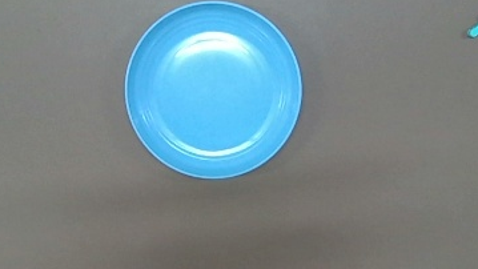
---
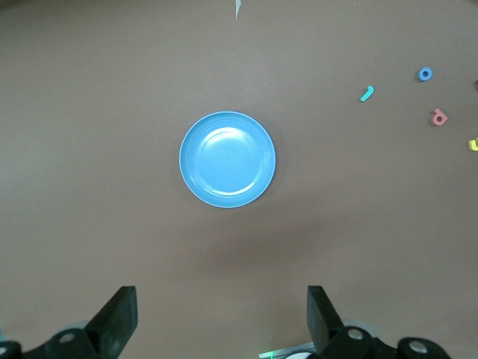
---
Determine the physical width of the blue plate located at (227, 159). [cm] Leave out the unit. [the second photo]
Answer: 19.8
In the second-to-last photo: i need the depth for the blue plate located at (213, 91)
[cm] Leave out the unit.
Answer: 59.5
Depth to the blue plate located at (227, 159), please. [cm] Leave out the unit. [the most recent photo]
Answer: 61.0
